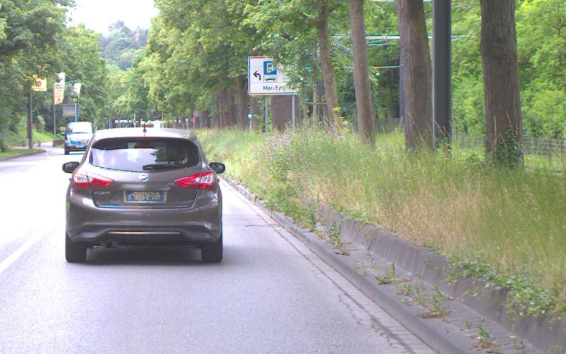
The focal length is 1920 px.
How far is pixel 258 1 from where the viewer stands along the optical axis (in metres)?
61.6

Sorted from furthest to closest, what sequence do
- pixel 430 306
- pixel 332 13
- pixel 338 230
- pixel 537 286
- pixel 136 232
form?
pixel 332 13, pixel 338 230, pixel 136 232, pixel 430 306, pixel 537 286

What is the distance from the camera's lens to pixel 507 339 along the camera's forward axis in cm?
1278

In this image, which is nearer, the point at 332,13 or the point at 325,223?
the point at 325,223

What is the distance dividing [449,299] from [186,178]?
582 centimetres

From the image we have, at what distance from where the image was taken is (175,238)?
20397 mm

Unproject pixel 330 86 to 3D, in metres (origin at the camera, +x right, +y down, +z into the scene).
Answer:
(1.42, -2.65, 57.09)

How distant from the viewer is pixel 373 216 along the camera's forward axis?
79.2 feet

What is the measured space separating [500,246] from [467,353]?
1.89 metres

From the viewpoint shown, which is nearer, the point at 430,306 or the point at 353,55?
the point at 430,306

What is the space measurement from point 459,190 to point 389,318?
134 inches

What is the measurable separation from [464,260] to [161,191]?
4.85 metres

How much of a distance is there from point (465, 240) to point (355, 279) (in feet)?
11.2

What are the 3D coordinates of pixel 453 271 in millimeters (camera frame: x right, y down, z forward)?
(1423, 791, 16218)

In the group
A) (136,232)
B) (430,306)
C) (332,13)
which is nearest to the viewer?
(430,306)

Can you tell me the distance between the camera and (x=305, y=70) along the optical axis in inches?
2464

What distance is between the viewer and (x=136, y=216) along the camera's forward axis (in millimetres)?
20255

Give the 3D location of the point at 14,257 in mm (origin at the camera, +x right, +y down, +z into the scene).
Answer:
(-3154, 946, 22504)

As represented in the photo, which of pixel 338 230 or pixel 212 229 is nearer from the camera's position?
pixel 212 229

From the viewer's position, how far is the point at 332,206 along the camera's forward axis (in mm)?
26962

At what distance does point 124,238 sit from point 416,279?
3.95 m

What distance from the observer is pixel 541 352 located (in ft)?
38.2

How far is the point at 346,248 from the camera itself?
75.1 ft
